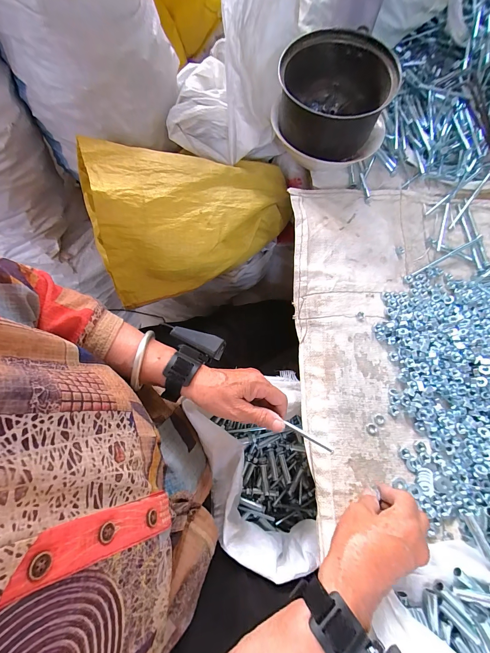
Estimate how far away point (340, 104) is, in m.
0.391
